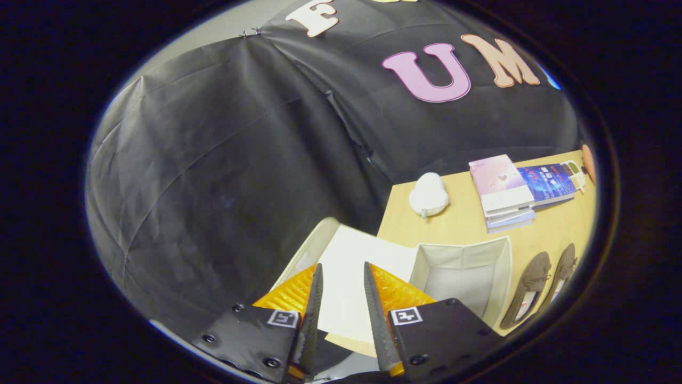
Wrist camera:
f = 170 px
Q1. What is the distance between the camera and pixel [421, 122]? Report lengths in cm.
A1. 67.7

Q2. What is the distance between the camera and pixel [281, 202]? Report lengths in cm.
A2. 52.0

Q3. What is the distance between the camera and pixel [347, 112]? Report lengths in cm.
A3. 74.5

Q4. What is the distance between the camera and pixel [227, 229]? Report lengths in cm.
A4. 39.2

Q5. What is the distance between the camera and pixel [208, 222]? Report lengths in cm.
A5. 35.4

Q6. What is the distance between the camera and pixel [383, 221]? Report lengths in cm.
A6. 71.8

